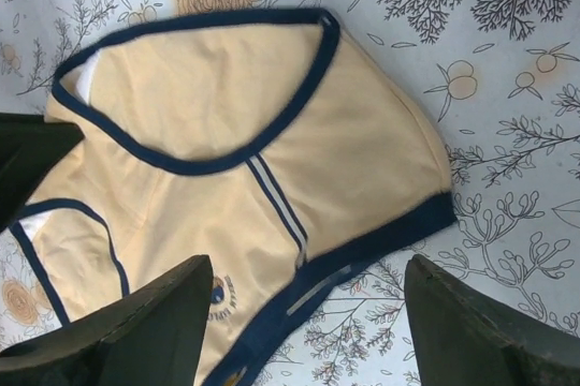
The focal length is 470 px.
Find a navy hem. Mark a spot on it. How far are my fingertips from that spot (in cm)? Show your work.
Where the fingertips would meet: at (305, 263), depth ≈ 14.9 cm
Navy hem: at (279, 17), depth ≈ 20.4 cm
Forward = object depth − fingertip depth = 20.4 − 14.9 = 5.5 cm
Right of the fingertips ≈ -1.2 cm
Down from the fingertips ≈ -10.1 cm
Straight-line distance = √(forward² + right² + down²) = √(5.5² + (-1.2)² + (-10.1)²) = 11.6 cm
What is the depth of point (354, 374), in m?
0.247
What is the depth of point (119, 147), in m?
0.265
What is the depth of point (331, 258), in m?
0.225
